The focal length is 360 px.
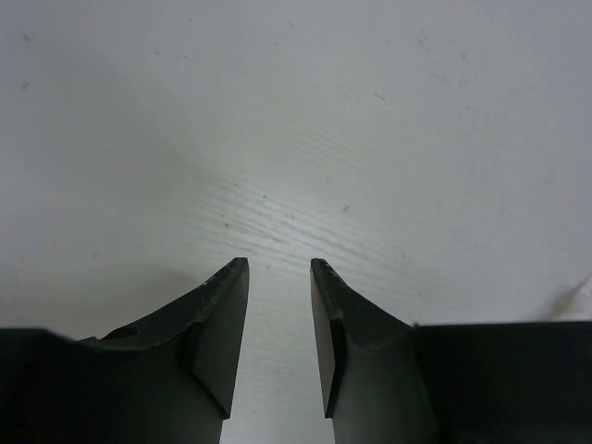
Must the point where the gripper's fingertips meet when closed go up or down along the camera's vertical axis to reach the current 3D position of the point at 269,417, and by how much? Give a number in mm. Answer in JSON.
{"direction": "down", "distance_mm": 92}

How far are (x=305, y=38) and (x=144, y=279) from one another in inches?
7.12

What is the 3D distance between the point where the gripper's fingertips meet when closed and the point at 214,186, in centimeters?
7.7

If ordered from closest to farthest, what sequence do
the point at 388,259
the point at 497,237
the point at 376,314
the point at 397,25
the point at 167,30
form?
the point at 376,314 < the point at 167,30 < the point at 388,259 < the point at 397,25 < the point at 497,237

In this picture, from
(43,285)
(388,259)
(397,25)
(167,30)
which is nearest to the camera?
(43,285)

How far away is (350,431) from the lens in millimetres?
73

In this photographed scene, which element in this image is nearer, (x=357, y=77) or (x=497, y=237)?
(x=357, y=77)

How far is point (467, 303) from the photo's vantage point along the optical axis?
0.887ft

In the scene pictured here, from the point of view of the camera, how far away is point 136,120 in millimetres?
190

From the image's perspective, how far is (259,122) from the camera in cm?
21.8

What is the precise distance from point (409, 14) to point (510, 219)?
0.602 ft

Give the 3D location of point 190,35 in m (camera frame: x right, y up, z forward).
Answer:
(-0.057, 0.110, 0.206)

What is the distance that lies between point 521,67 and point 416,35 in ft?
0.40

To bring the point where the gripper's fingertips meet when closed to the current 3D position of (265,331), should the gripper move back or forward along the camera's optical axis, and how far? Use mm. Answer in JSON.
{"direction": "forward", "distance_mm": 58}

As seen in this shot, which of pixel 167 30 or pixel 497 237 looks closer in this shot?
pixel 167 30

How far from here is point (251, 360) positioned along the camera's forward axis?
0.20 m

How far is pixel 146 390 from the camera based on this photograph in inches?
2.15

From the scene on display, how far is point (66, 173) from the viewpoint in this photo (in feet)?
0.58

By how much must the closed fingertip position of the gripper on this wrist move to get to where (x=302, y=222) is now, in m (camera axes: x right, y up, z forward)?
(0.013, 0.019, 0.074)

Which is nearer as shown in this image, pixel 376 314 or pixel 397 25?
pixel 376 314

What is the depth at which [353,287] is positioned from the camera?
9.18 inches

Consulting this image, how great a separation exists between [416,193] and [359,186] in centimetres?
4.9

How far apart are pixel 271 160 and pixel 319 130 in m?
0.04

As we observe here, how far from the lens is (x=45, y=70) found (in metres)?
0.18

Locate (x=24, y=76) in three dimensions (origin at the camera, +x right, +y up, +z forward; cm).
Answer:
(-12.8, 7.3, 17.2)

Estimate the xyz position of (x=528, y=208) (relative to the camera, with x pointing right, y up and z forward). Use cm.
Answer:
(20.7, 1.6, 30.8)

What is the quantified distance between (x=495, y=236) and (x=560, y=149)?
0.13 meters
